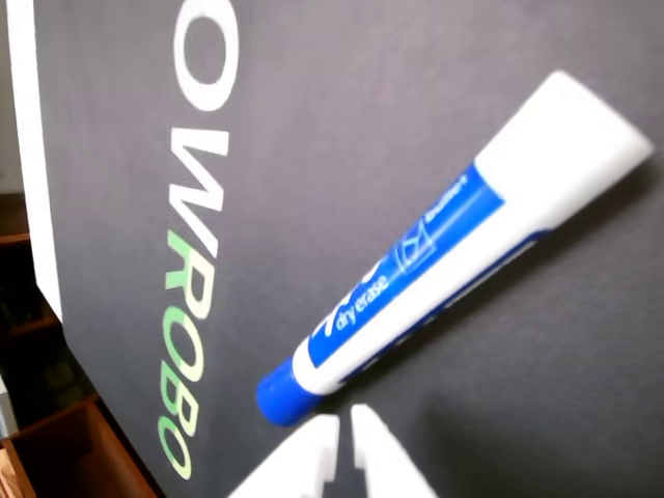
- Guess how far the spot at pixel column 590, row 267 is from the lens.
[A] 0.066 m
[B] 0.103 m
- [A] 0.066 m
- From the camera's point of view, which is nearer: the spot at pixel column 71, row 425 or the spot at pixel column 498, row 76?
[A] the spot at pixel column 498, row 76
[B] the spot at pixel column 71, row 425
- [A] the spot at pixel column 498, row 76
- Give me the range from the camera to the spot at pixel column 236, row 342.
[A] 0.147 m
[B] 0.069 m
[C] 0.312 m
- [A] 0.147 m
